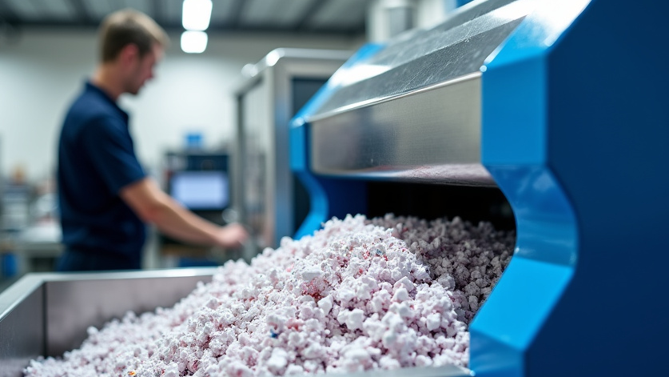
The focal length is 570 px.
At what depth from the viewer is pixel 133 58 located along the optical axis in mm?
2225

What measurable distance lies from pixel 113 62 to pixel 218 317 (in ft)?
5.61

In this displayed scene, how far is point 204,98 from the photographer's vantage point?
358 inches

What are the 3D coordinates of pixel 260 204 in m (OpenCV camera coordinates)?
(-0.25, 0.05, 1.95)

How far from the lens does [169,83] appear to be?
8.94 m

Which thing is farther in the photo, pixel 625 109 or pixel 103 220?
pixel 103 220

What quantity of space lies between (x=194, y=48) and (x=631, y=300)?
8.88 metres

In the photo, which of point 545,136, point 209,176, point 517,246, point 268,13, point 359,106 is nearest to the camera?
point 545,136

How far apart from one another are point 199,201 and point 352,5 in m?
4.23

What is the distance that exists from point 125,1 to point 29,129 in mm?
2617

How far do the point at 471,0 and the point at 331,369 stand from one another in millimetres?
1217

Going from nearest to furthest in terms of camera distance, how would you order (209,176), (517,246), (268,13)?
(517,246) < (209,176) < (268,13)

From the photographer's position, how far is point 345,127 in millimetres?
987

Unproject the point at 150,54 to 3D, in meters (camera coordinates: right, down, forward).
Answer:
(-0.74, -0.54, 2.27)

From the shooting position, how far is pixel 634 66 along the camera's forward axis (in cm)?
56

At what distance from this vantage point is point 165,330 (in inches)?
39.2

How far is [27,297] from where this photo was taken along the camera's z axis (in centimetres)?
102

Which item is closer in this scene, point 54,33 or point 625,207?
point 625,207

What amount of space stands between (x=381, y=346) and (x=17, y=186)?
841 centimetres

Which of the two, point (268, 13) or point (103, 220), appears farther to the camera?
point (268, 13)

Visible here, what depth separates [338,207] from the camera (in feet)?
4.17

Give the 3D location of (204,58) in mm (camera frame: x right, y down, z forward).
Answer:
(-2092, -2091, 9130)

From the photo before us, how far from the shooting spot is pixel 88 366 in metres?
0.99
